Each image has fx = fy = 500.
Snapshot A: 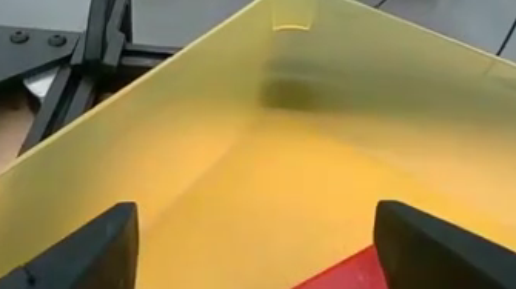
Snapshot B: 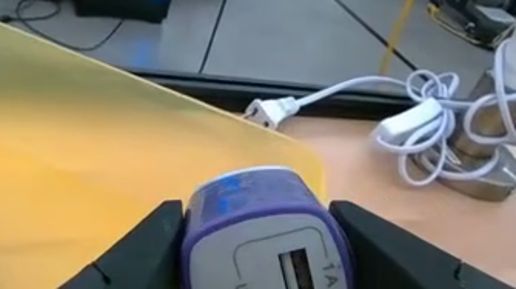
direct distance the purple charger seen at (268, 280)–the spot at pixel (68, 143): 20.7 cm.
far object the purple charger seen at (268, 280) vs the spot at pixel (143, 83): The spot at pixel (143, 83).
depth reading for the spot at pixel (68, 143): 26.1 cm.
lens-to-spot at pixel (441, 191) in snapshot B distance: 38.4 cm.
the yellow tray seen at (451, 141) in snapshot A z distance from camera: 22.9 cm.
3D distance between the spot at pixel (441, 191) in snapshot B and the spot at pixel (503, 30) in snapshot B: 412.1 cm.
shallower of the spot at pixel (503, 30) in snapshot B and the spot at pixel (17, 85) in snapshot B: The spot at pixel (17, 85) in snapshot B.
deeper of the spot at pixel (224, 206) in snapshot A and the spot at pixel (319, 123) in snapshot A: The spot at pixel (319, 123) in snapshot A.
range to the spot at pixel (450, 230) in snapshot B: 34.5 cm.
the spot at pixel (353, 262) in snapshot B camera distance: 9.0 cm.
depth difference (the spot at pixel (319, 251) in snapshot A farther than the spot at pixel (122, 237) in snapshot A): 11.7 cm.
